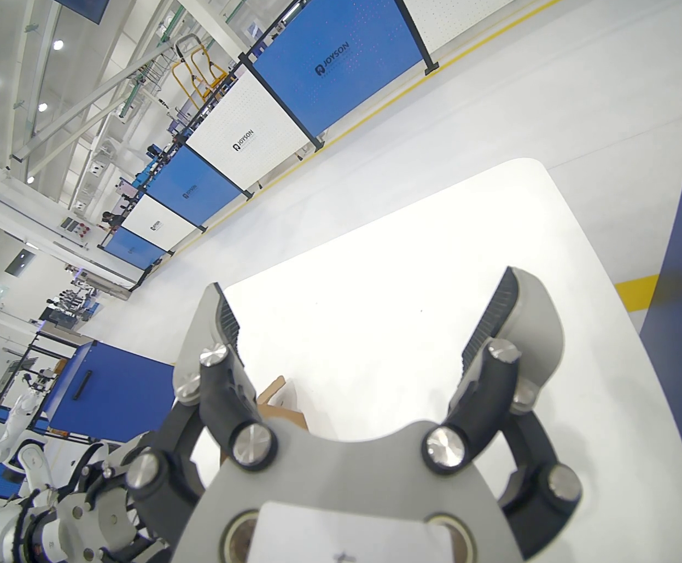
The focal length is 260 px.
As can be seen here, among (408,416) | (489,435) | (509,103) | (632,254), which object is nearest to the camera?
(489,435)

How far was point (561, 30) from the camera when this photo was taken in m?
1.555

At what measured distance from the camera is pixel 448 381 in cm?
33.9

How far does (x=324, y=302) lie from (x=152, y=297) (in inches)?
211.34

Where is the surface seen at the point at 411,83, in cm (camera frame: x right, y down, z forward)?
(76.3, -208.1, 261.3)

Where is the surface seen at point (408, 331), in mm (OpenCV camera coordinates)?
(110, 78, 411)

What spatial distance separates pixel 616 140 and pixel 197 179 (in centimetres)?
473.7

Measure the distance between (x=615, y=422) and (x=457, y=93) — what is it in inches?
98.34

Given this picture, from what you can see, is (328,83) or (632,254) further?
(328,83)

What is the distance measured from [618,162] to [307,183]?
2584 mm

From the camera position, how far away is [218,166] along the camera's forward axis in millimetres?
3828

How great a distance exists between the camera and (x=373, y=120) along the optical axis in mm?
2753

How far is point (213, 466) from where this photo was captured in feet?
1.722

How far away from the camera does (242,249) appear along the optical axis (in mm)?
3171

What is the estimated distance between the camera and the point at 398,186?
6.018 ft

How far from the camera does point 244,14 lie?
277.9cm

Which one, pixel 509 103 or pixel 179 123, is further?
pixel 179 123

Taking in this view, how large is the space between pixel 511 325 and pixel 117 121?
6.087 metres

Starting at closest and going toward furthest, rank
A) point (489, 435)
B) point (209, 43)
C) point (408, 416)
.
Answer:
point (489, 435)
point (408, 416)
point (209, 43)

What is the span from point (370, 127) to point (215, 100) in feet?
6.324

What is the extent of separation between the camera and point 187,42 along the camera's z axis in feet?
9.783

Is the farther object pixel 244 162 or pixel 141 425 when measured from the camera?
pixel 244 162

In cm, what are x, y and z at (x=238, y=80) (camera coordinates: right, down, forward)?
(-111.5, -221.6, 273.1)
